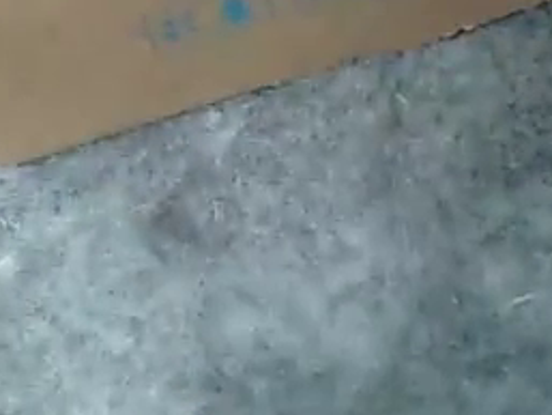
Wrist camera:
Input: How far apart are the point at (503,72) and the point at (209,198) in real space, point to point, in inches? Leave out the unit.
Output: 2.2
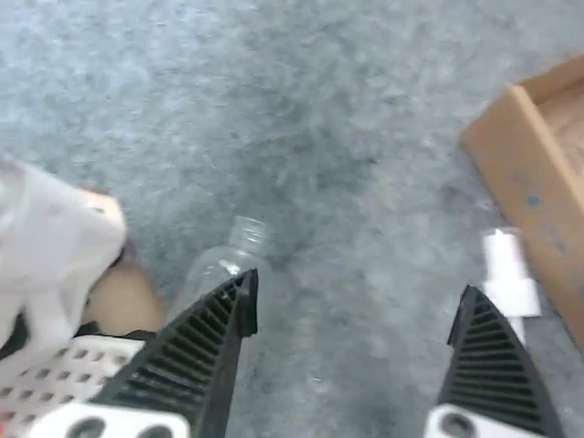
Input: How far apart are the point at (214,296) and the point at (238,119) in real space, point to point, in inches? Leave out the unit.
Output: 5.2
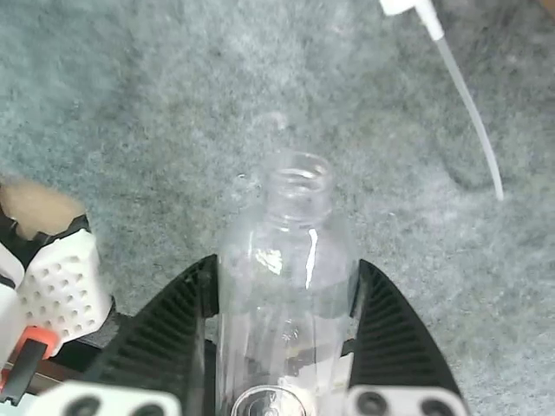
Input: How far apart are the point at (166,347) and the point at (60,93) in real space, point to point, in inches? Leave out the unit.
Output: 4.9
